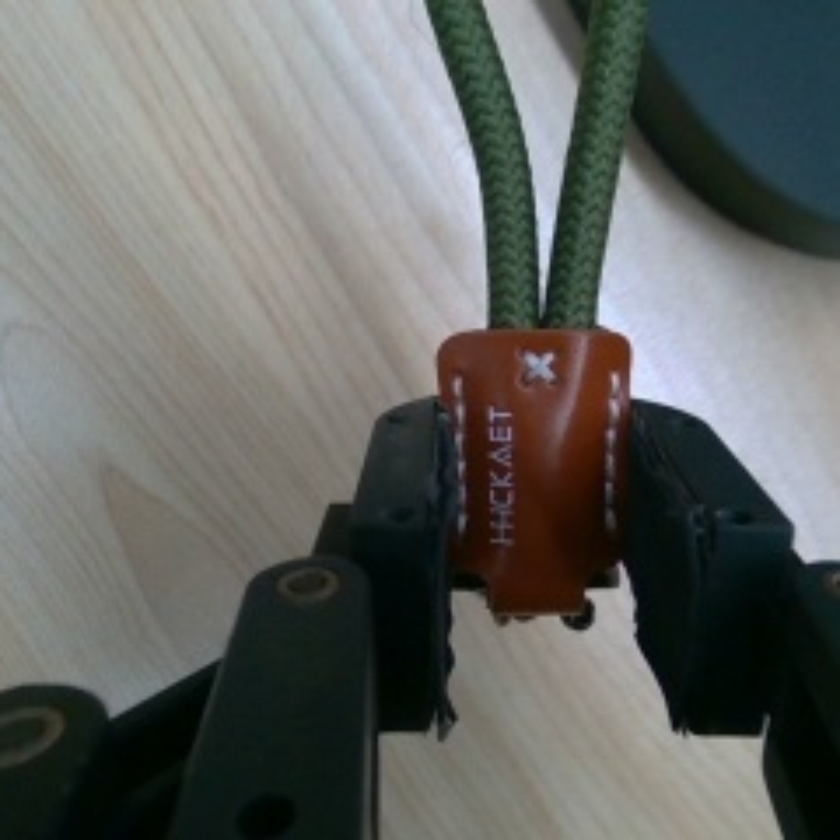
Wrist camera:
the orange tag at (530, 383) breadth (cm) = 2.1
